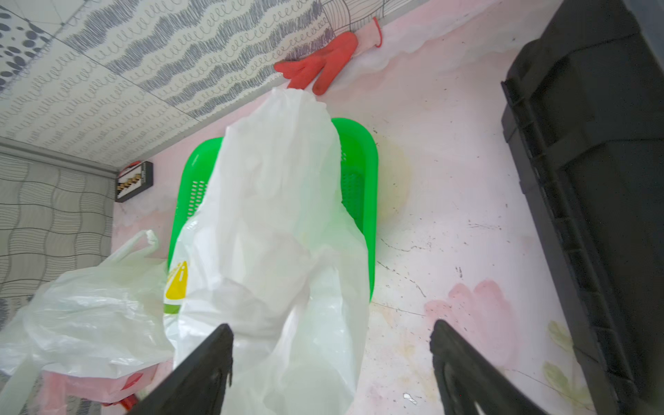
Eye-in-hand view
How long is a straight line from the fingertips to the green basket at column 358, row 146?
26.4 cm
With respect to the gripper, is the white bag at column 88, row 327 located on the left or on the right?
left
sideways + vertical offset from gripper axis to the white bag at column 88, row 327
left: 33.6 cm / down: 20.2 cm
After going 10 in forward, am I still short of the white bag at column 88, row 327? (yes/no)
no
